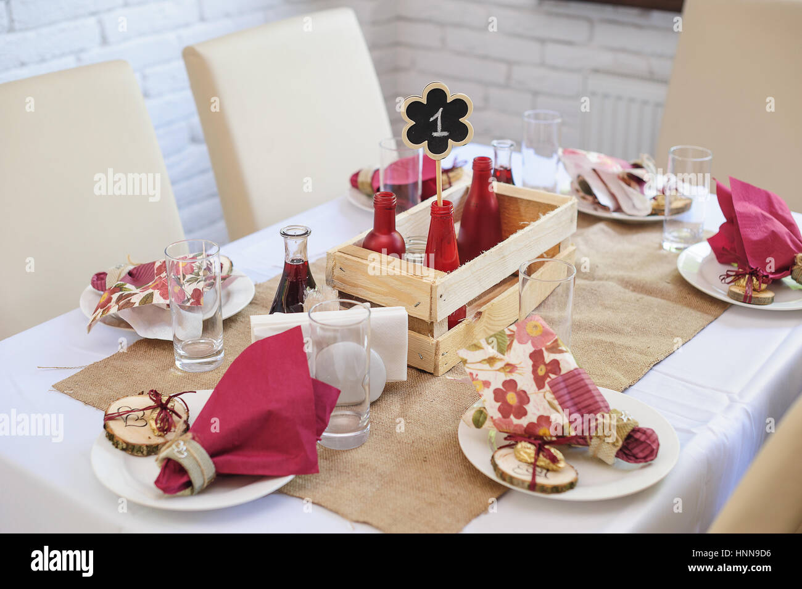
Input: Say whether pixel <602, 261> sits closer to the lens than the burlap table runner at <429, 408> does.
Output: no
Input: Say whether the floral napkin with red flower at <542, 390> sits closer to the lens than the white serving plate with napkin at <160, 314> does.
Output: yes
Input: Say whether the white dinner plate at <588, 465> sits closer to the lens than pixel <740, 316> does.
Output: yes
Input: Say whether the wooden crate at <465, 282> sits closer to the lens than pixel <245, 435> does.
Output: no
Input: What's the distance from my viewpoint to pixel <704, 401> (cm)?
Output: 148.5
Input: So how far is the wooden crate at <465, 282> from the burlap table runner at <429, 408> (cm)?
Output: 18.1
